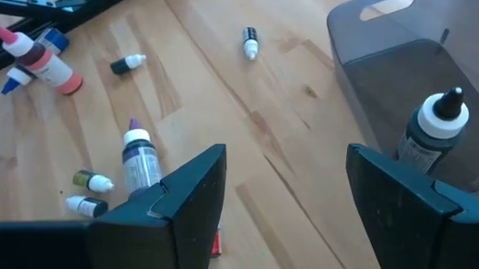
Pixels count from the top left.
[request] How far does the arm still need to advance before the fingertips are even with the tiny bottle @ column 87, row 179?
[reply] around 176 millimeters
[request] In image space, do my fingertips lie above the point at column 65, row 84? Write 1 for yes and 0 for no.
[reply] 0
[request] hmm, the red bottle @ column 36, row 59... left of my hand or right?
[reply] left
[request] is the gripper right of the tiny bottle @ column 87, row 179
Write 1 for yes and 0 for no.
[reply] 1
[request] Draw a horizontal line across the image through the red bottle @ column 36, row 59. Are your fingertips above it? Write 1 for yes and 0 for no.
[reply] 0
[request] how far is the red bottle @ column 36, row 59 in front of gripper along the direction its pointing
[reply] around 268 millimeters
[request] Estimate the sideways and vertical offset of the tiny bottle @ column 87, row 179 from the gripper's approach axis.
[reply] left: 205 millimeters, then down: 128 millimeters
